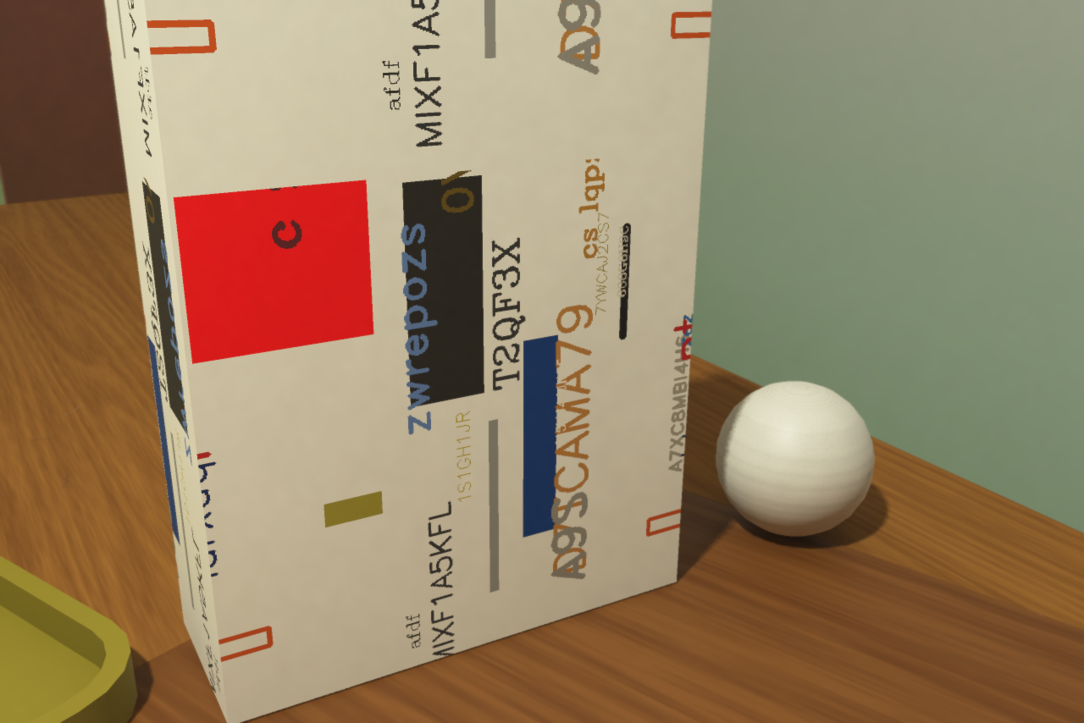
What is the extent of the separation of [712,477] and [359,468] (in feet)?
0.638

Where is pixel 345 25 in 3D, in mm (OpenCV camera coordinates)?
(-46, -79, 249)

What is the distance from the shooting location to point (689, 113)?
306 mm

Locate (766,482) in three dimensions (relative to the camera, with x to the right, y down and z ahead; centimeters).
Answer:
(7.8, 4.2, 36.9)

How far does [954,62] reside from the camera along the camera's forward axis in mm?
676

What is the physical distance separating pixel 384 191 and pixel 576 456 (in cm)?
10.5

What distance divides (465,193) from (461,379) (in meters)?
0.052

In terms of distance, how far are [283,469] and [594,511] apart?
10.4 cm

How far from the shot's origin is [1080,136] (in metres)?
0.615

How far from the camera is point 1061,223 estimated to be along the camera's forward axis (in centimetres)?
63.5

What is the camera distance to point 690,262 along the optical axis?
0.323 metres

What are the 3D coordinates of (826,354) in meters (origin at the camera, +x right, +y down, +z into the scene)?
(0.218, -0.006, 0.817)

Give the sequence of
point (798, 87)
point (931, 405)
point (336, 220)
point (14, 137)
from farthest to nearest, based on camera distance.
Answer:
1. point (14, 137)
2. point (798, 87)
3. point (931, 405)
4. point (336, 220)

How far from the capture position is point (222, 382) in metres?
0.261

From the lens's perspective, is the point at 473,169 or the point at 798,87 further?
the point at 798,87

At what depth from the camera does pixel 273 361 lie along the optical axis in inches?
10.48

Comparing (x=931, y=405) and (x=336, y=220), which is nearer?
(x=336, y=220)

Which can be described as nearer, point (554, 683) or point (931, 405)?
point (554, 683)

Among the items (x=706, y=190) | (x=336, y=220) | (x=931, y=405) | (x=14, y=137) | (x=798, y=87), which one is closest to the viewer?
(x=336, y=220)

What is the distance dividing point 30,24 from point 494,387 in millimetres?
2880

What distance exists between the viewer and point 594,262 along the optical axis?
30.5 cm

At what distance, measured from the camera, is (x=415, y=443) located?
0.965 ft

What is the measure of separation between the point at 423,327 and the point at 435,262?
18 millimetres
